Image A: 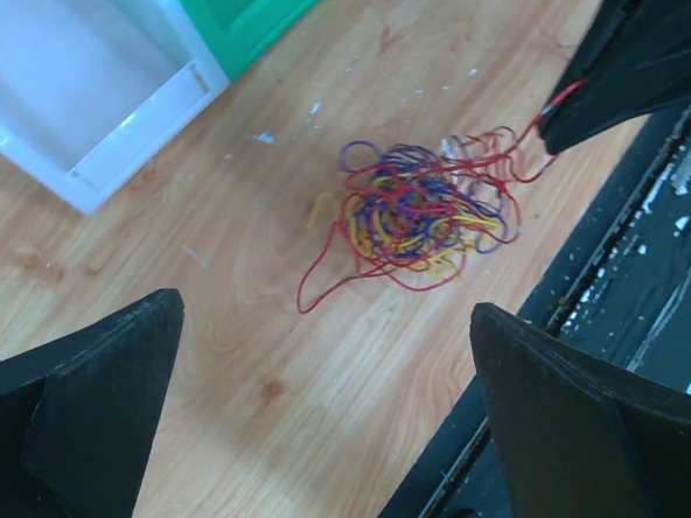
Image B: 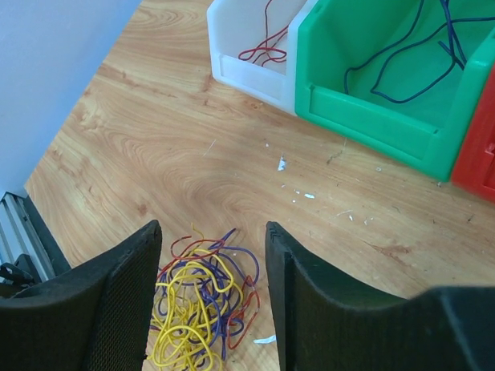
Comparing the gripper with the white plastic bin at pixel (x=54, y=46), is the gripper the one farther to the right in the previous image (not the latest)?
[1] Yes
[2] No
1
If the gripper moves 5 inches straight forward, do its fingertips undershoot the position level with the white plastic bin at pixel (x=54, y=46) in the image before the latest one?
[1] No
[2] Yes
2
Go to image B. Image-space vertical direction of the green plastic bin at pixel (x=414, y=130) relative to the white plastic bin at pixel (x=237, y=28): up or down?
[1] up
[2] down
2
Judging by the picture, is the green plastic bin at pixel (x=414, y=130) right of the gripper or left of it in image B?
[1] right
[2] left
1
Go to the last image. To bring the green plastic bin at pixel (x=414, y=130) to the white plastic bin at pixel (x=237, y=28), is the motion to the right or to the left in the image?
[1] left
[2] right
1
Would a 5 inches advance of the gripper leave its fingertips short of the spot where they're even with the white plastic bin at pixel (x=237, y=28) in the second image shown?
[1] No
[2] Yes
2
